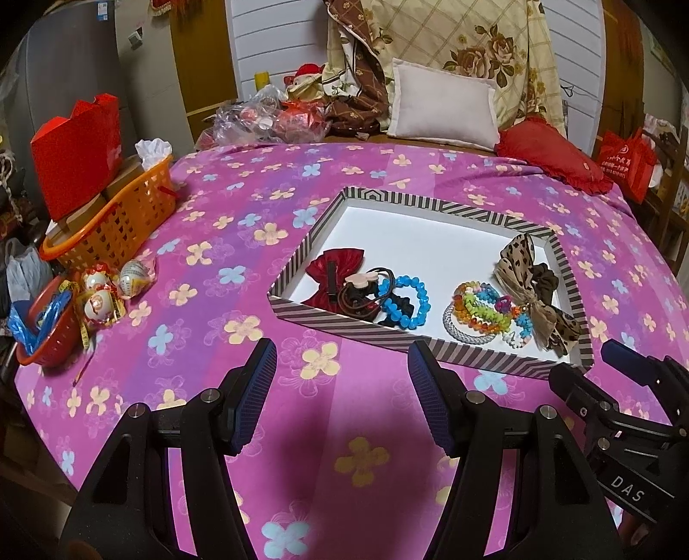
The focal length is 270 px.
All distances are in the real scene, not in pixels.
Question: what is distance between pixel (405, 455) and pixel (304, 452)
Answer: Around 79 mm.

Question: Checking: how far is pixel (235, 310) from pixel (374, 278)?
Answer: Around 156 mm.

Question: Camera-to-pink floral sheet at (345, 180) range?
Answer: Around 482 mm.

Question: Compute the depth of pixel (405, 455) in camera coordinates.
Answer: Around 168 mm.

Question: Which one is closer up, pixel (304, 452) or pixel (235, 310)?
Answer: Pixel (304, 452).

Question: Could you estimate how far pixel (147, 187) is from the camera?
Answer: Around 370 mm.

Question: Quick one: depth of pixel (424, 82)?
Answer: Around 734 mm.

